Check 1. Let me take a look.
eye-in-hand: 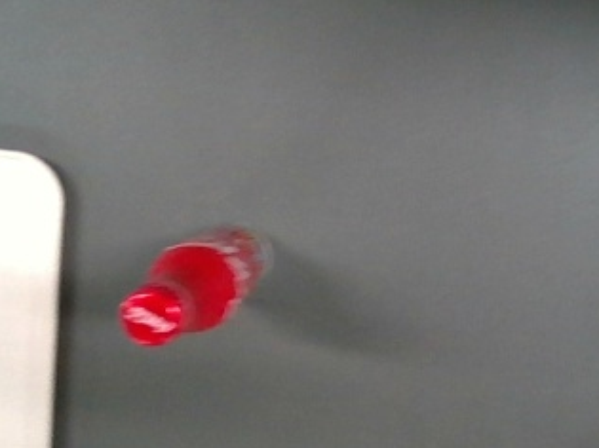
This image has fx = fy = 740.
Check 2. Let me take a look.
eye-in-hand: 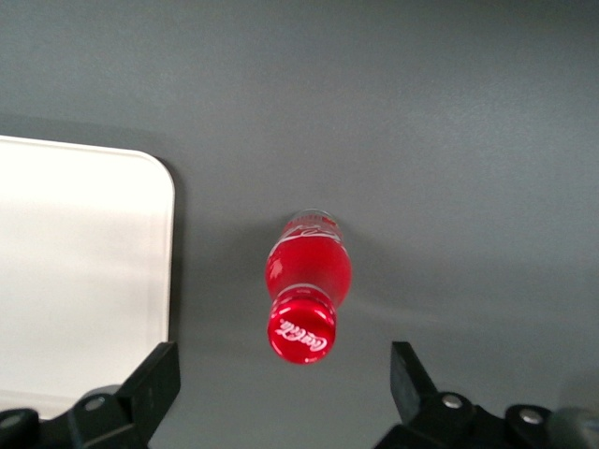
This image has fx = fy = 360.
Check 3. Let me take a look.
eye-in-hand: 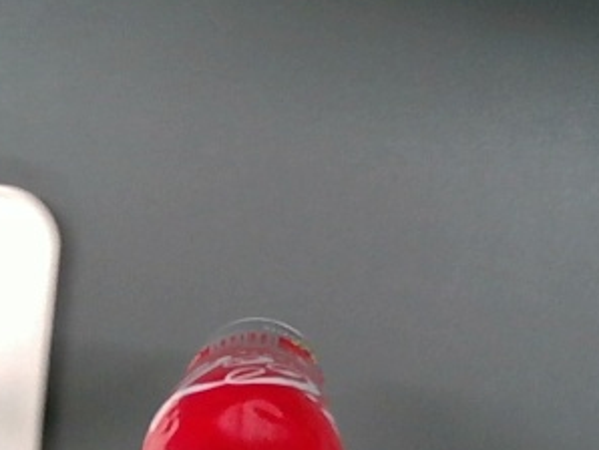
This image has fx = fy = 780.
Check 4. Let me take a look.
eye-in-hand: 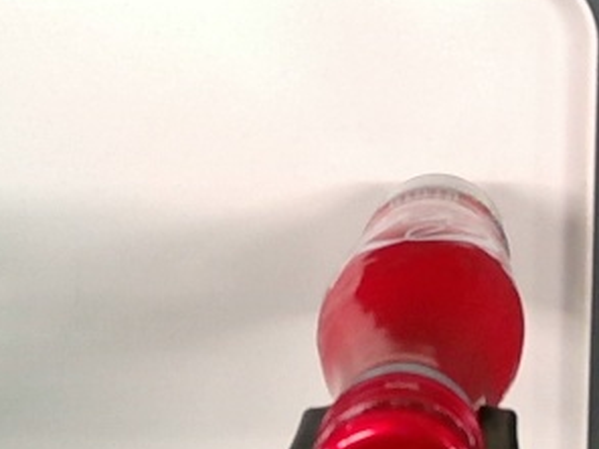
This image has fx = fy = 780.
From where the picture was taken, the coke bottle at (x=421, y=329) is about 0.170 metres away.
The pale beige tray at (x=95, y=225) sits 0.357 metres from the camera.
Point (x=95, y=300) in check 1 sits 0.531 metres from the camera.
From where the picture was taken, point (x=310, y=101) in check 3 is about 0.453 metres away.
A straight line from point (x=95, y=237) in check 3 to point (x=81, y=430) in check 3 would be 0.113 metres long.
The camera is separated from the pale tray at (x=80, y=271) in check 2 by 0.323 metres.
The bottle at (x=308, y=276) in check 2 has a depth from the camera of 0.174 metres.
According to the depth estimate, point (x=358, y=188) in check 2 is 0.309 metres from the camera.
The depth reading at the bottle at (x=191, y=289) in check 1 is 0.363 metres.
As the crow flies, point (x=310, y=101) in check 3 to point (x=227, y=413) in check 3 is 0.296 metres.
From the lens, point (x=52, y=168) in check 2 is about 0.308 metres away.
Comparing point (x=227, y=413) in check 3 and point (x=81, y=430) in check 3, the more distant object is point (x=81, y=430) in check 3.
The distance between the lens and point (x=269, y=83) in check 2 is 0.297 metres.
